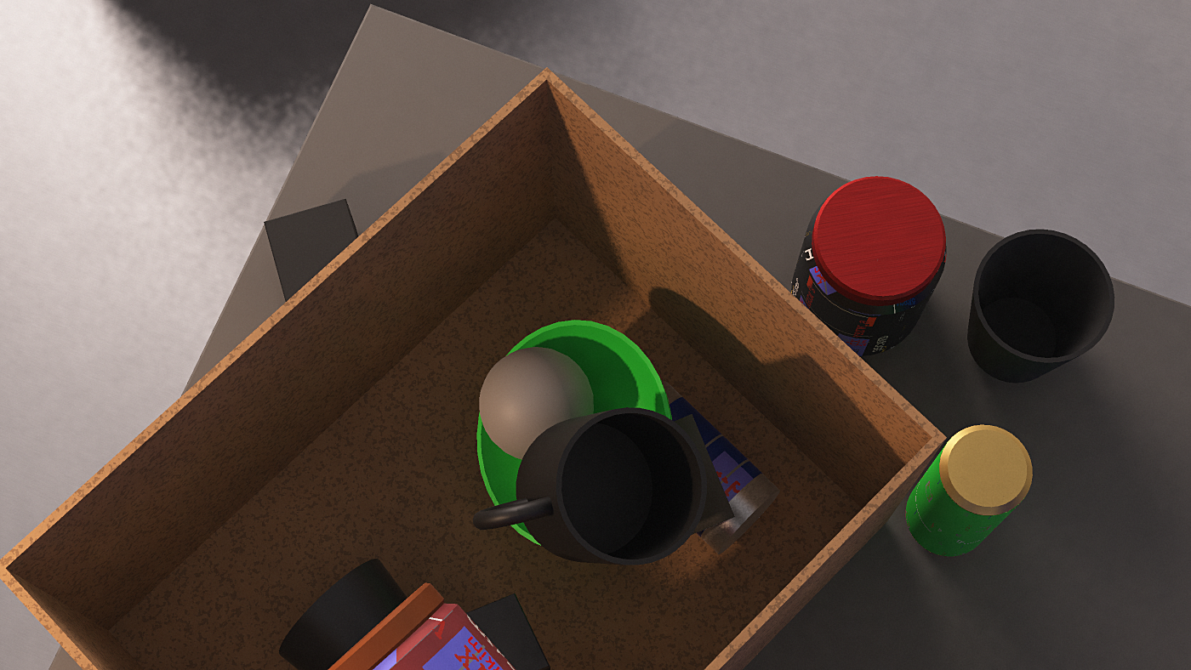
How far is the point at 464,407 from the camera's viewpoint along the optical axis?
1.234 meters

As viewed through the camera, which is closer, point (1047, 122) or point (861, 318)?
point (861, 318)

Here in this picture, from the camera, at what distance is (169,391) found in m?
2.196

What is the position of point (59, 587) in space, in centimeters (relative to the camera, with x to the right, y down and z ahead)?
(-29.9, 14.0, 106.6)

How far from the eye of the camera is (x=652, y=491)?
1.101m

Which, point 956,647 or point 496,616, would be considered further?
point 956,647

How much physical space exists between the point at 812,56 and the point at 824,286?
120.5 centimetres

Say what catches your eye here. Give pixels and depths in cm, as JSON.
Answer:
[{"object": "cup", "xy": [1037, 304], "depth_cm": 125.1}, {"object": "mug", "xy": [607, 489], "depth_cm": 109.5}]

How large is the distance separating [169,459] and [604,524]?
0.246 meters

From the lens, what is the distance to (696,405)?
48.57 inches

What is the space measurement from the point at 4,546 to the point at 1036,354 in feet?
4.352

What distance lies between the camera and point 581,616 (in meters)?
1.193

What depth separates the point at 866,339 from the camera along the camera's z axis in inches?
47.46

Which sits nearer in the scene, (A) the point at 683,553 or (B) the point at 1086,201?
(A) the point at 683,553

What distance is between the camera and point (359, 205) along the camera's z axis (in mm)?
1278

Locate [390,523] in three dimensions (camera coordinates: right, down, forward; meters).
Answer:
(-0.130, 0.119, 1.211)

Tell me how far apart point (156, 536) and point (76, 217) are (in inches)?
47.66

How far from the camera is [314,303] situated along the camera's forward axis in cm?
104.4
